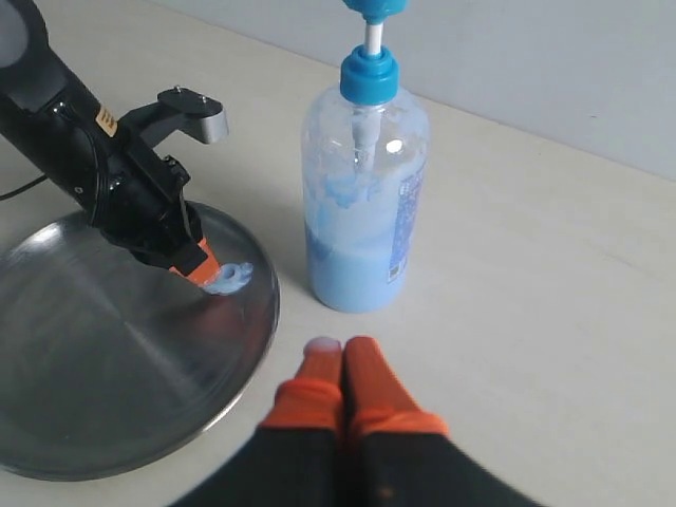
Quick one: depth of the spot at pixel (585, 126)? Tell me briefly. Answer: Depth: 58.9 centimeters.
How do the spot at pixel (633, 167) and the plate @ (95, 358) compare, which is closer to the camera? Tell me briefly. Answer: The plate @ (95, 358), by the look of it.
Point to a bottle, then give the depth in centimetres. Answer: (364, 190), 34.7 centimeters
